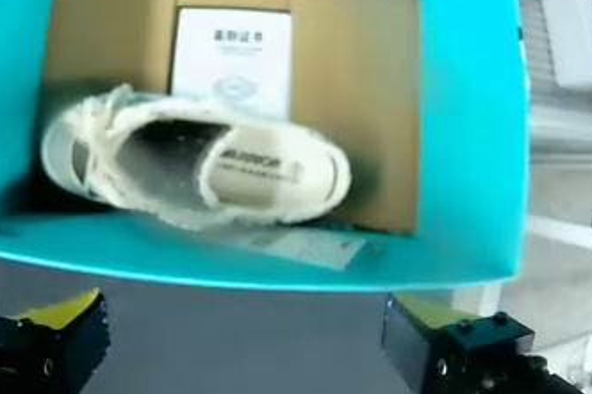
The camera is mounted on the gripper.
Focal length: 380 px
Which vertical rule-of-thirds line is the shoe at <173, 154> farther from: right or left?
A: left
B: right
B
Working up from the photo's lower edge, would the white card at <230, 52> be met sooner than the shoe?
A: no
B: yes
A
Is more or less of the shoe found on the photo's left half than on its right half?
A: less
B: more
B
